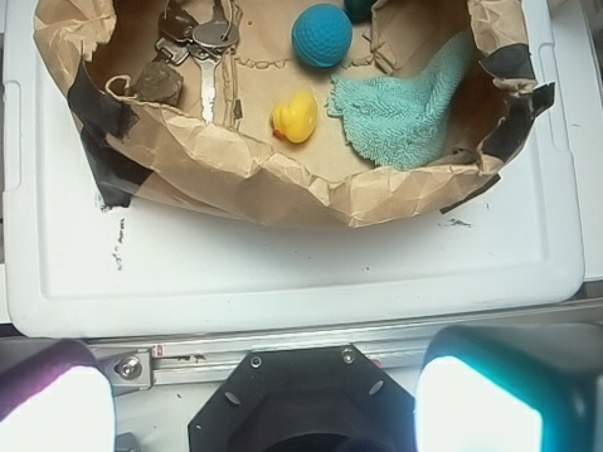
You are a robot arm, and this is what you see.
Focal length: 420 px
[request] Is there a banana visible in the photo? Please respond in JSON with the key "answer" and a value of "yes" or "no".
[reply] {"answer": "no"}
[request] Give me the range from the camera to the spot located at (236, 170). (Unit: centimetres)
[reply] roughly 17.9cm
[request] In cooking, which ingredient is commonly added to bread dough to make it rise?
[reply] Yeast
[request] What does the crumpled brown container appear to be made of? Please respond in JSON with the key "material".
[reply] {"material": "paper"}
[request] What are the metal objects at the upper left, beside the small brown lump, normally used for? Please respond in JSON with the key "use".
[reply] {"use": "opening and closing locks"}
